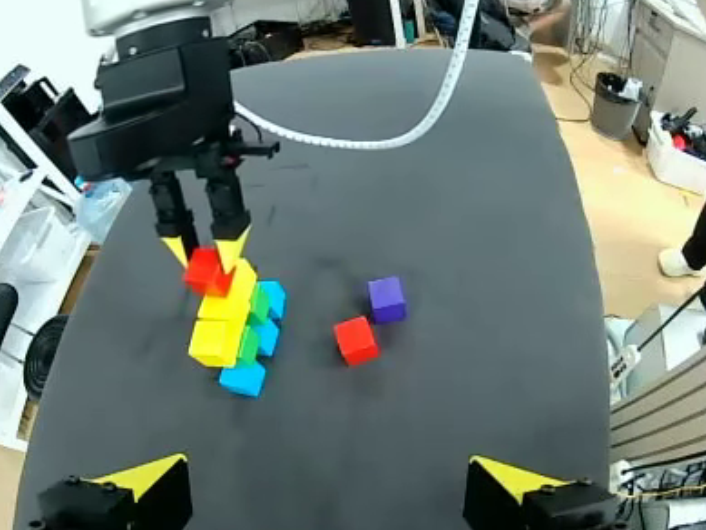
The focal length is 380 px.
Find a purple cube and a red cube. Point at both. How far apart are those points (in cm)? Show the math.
Purple cube: at (387, 300), depth ≈ 34.4 cm
Red cube: at (354, 333), depth ≈ 33.8 cm
Gap in the image plane ≈ 4.2 cm
Depth gap = 34.4 - 33.8 = 0.6 cm
Distance = sqrt(gap in the image plane^2 + depth gap^2) = sqrt(4.2^2 + 0.6^2) = 4.2 cm
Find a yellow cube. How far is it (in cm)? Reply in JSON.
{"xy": [229, 305], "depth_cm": 30.9}
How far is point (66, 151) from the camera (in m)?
1.38
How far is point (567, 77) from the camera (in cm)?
162.0
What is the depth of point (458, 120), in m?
0.48
